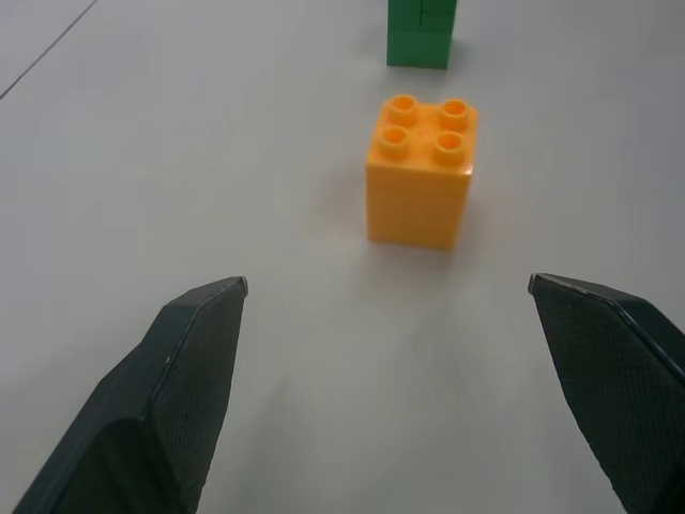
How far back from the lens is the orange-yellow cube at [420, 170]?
I'd say 123 mm.
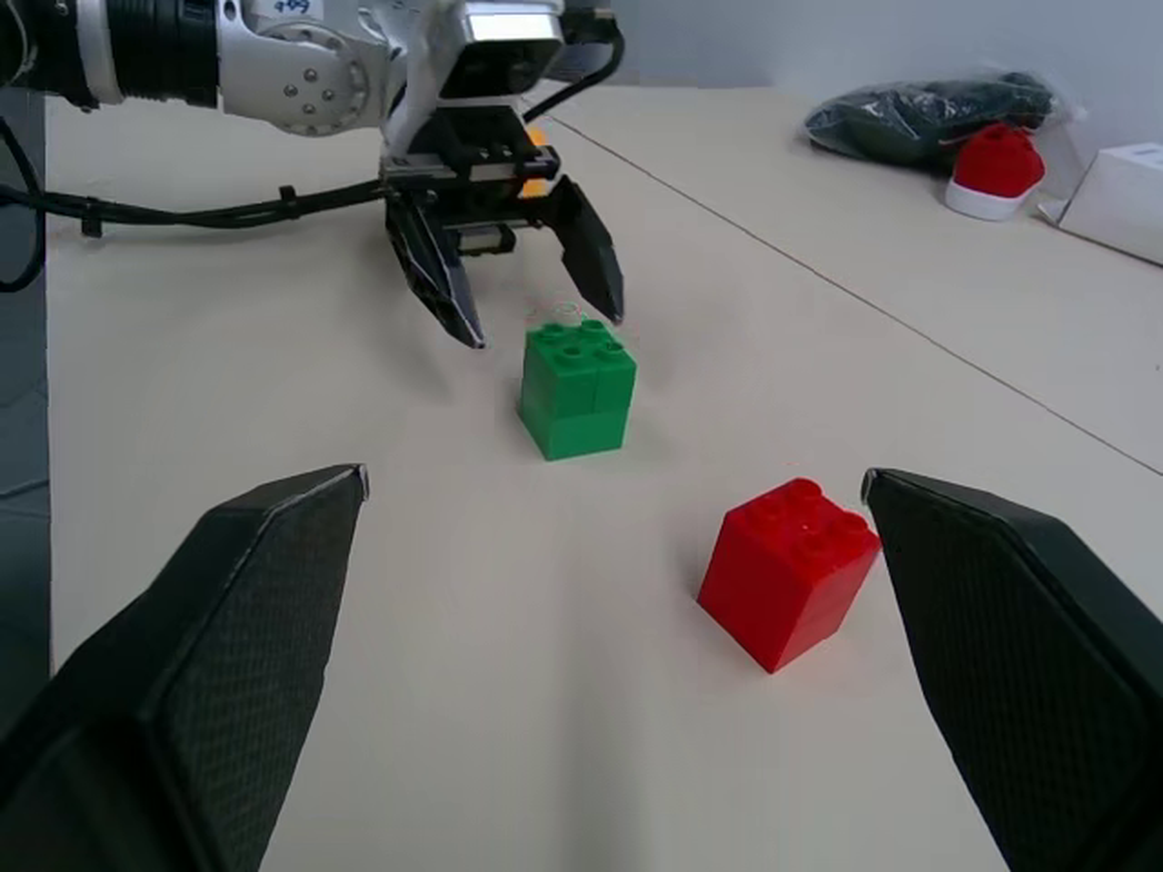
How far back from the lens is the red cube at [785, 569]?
I'd say 179 mm.
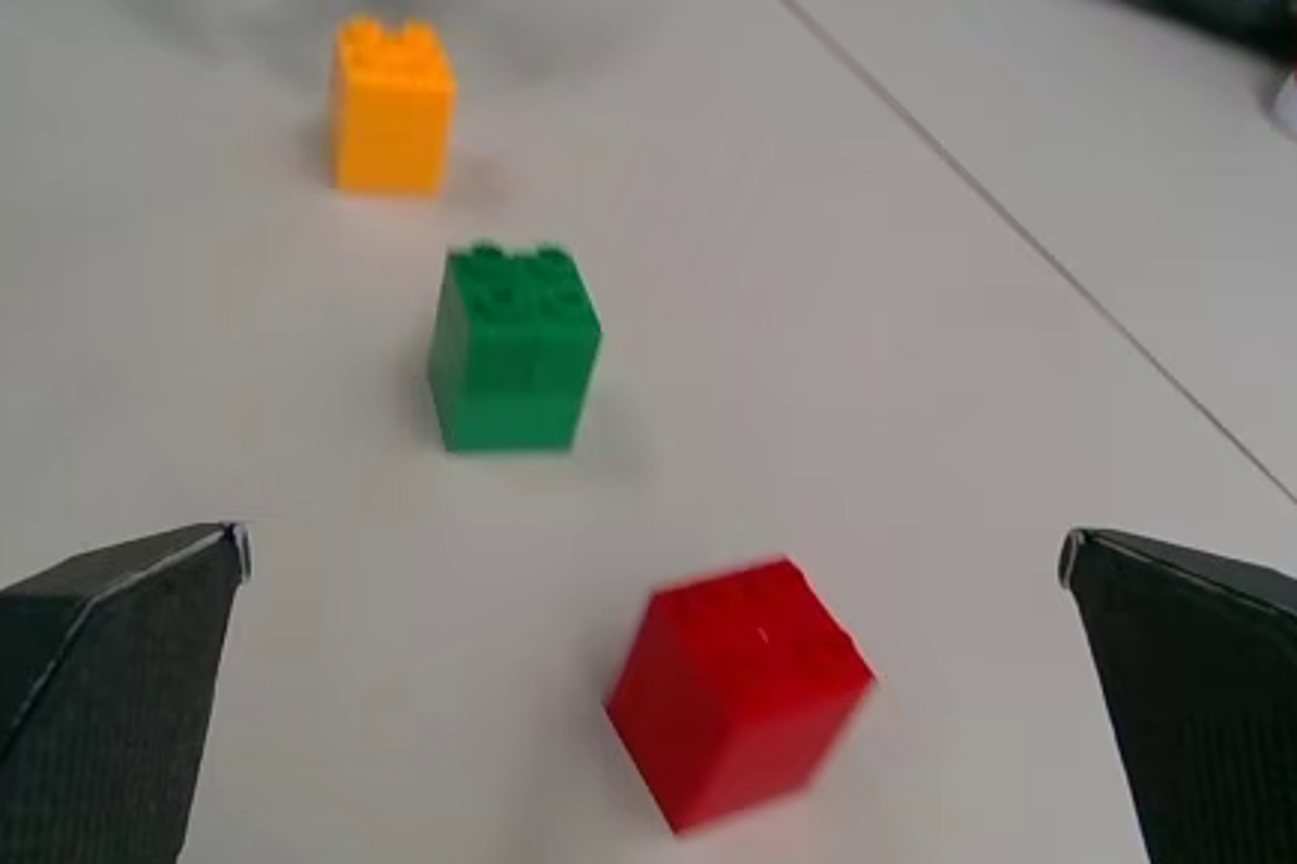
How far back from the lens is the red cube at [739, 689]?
I'd say 197 mm.
